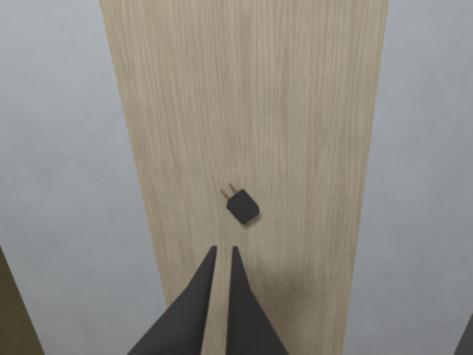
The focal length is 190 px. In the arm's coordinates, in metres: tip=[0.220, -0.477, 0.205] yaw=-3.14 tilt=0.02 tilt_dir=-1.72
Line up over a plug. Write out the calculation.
Plug: pixel (242, 206)
Going straight down, the gripper lands at: (231, 193)
Error right in the picture: about 0.013 m
Error up in the picture: about -0.006 m
Picture right, in the arm's axes = (cos(yaw), sin(yaw)) = (cos(-3.14), sin(-3.14)) = (-1.000, -0.002)
Picture up, in the arm's axes = (-sin(yaw), cos(yaw)) = (0.002, -1.000)
Move = error right * picture right + error up * picture up = 0.013 * (-1.000, -0.002) + (-0.006) * (0.002, -1.000) = (-0.013, 0.006) m
Goal = tip + move = (0.220, -0.477) + (-0.013, 0.006) = (0.207, -0.471) m
Distance to move = sqrt((-0.013)^2 + 0.006^2) = 0.014 m
Lined up already (within 0.02 m)? 0.014 < 0.02, so yes
